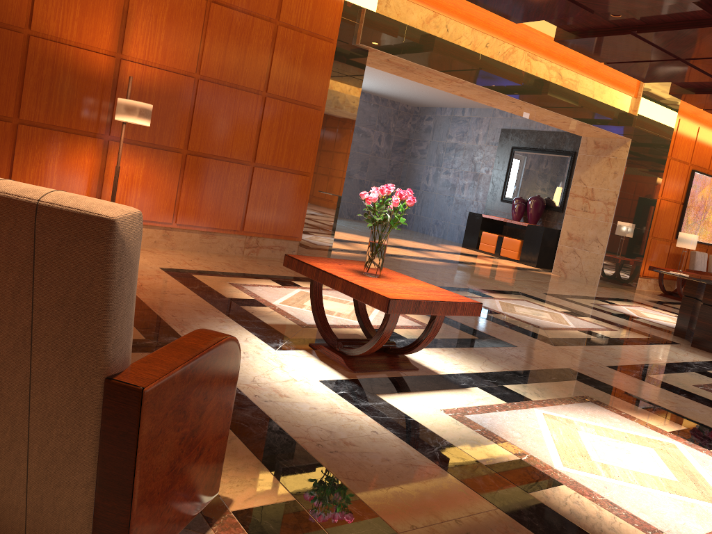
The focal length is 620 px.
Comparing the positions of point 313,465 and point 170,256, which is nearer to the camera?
point 313,465

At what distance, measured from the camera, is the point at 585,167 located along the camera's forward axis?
38.8 feet

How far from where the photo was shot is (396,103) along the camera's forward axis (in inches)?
682

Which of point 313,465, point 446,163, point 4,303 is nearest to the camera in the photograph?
point 4,303

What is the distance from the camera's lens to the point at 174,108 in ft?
21.0

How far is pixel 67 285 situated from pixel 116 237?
17 cm

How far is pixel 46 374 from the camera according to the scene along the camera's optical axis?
4.74ft

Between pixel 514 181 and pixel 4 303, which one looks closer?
pixel 4 303

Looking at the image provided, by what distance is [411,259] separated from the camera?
10058 mm

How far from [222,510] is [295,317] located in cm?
275

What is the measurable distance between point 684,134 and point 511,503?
11874 millimetres

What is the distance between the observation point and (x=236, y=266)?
252 inches

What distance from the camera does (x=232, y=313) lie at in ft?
14.6

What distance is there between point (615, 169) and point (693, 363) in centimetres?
621

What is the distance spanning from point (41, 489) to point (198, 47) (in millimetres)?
5645

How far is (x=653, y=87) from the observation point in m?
11.2

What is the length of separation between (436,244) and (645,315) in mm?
5964

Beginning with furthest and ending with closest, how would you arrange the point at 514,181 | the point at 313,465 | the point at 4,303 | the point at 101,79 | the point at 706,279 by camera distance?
the point at 514,181, the point at 706,279, the point at 101,79, the point at 313,465, the point at 4,303

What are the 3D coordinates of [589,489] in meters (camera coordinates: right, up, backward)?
(1.01, -1.06, -2.65)

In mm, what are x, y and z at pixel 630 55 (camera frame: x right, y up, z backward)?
(3454, 2355, -7757)

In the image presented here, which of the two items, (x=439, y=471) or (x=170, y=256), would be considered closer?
(x=439, y=471)

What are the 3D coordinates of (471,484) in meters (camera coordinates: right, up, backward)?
(0.47, -0.98, -2.48)

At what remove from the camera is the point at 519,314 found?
265 inches
